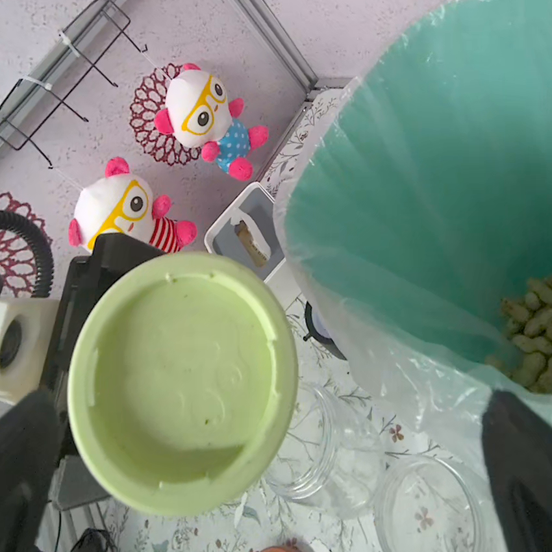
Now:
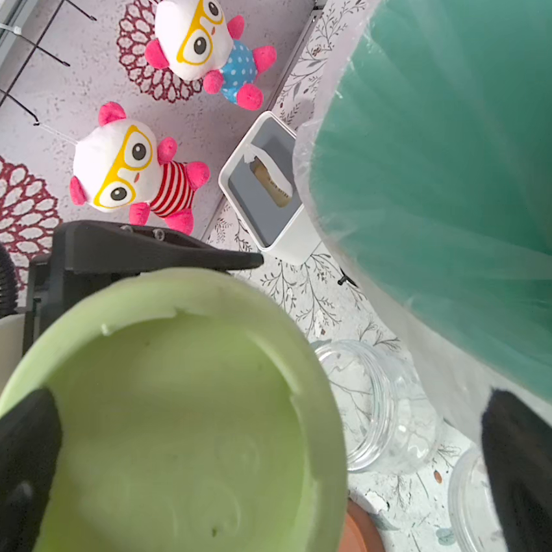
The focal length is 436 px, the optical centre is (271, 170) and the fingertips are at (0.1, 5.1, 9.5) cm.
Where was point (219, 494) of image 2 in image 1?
[213, 399]
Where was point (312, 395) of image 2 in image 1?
[283, 340]
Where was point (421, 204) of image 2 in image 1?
[371, 254]
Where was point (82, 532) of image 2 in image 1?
[121, 405]
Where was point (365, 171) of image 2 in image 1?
[328, 223]
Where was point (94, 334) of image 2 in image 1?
[158, 281]
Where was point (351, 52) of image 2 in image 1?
[323, 134]
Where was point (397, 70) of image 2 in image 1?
[357, 151]
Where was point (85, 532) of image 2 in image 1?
[122, 406]
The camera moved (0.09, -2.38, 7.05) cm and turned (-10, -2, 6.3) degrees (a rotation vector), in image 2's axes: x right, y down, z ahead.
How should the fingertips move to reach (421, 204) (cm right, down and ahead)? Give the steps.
In image 1: (371, 254)
Lens distortion: small, but non-square pixels can throw off triangulation
Depth by eye ≈ 24.4 cm
Right of the camera = (x − centre x) × depth / focal length = (421 − 271) × 24.4 / 436 = 8.4 cm
Down from the camera = (y − centre y) × depth / focal length = (204 − 170) × 24.4 / 436 = 1.9 cm
Offset = (right, down, depth) − fingertips = (8.4, 1.9, 24.4) − (0.1, 5.1, 9.5) = (8.3, -3.2, 14.9) cm
Is that point where the fingertips would close? no
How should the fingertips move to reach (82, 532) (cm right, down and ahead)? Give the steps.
In image 1: (121, 405)
Lens distortion: small
Corrected for the turn = (121, 405) rotated by (10, 2, -6.3) degrees = (169, 325)
Parallax in y = 325 − 532 = -207 px
Pixels from centre = 325 − 170 = 155 px
Depth = (focal length × move down − pixels from centre × move ahead) / parallax = (436 × (-2.38) − 155 × 7.05) / (-207) = (-1037.68 − 1092.75) / (-207) = -2130.43 / (-207) = 10.3 cm
Right of the camera ≈ -4.5 cm
Down from the camera ≈ 8.0 cm
Offset = (right, down, depth) − fingertips = (-4.5, 8.0, 10.3) − (0.1, 5.1, 9.5) = (-4.6, 2.9, 0.8) cm
Is that point where the fingertips would close? no
